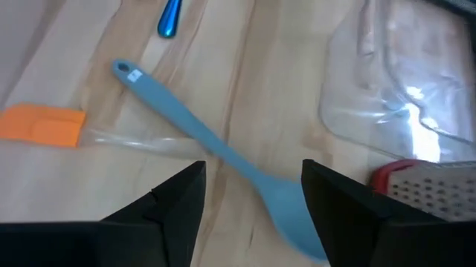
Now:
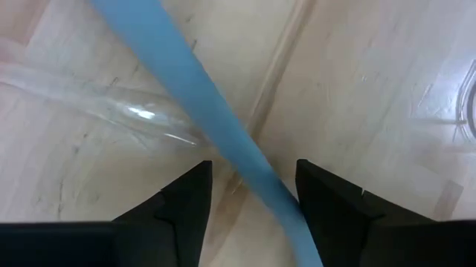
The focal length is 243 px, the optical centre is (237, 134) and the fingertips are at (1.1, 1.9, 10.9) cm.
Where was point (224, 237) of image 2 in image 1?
[220, 201]
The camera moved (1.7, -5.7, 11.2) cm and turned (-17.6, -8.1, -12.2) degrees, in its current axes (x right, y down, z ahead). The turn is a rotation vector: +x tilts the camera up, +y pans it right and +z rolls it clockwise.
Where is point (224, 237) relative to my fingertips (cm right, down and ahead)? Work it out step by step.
Same point in image 1: (220, 201)
Lens distortion: small
Without the rotation = (220, 201) rotated by (17.6, 8.1, 12.2) degrees = (249, 124)
Disparity in y = 124 − 237 = -113 px
Pixels from centre = 124 − 134 = -10 px
Depth = (focal length × move down − pixels from centre × move ahead) / disparity = (243 × (-5.7) − (-10) × 11.2) / (-113) = (-1385.1 − (-112)) / (-113) = -1273.1 / (-113) = 11.3 cm
Right of the camera = (x − centre x) × depth / focal length = (224 − 237) × 11.3 / 243 = -0.6 cm
Down from the camera = (y − centre y) × depth / focal length = (237 − 134) × 11.3 / 243 = 4.8 cm
Offset = (right, down, depth) − fingertips = (-0.6, 4.8, 11.3) − (1.1, 1.9, 10.9) = (-1.7, 2.9, 0.4) cm
Would closing now pinch that exact spot? no
